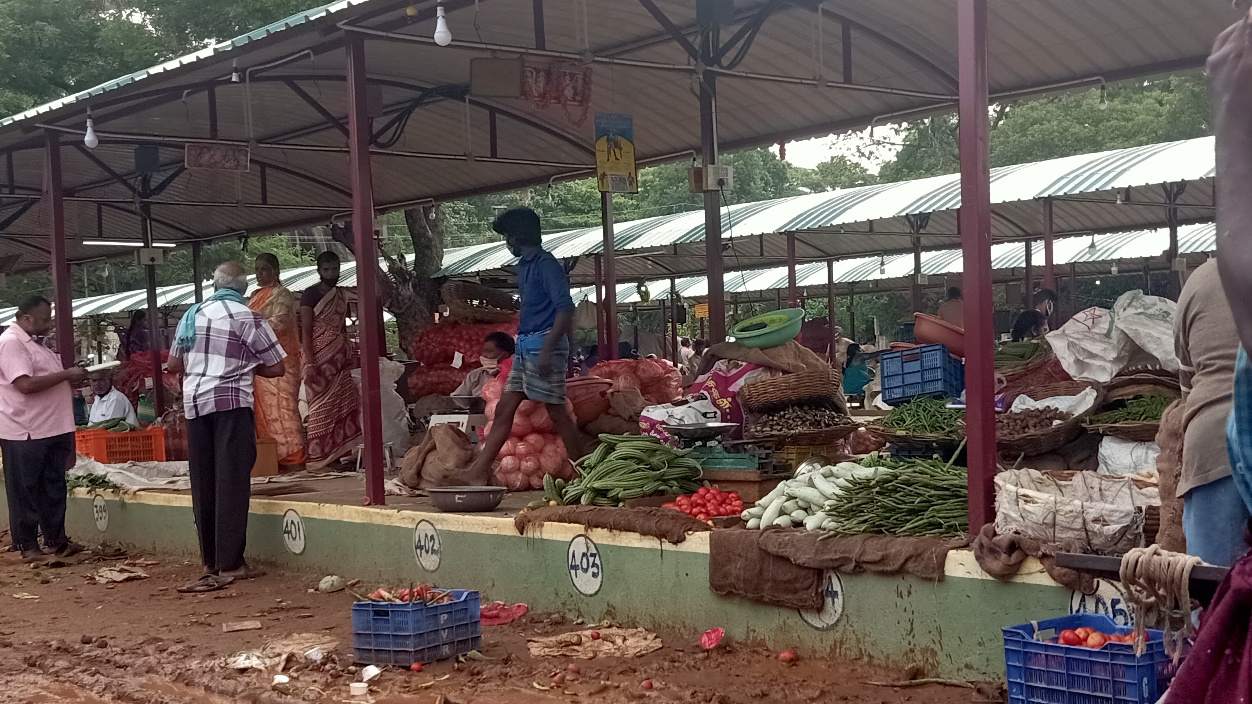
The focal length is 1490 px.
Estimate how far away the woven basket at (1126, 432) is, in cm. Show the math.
Edges: (1084, 428), (1158, 428)
Real size ≈ 35.0 cm
Apparent size = 1158 - 1084 = 74 px
Depth = focal length · real size / apparent size = 1490 · 35.0 / 74 = 704.7 cm
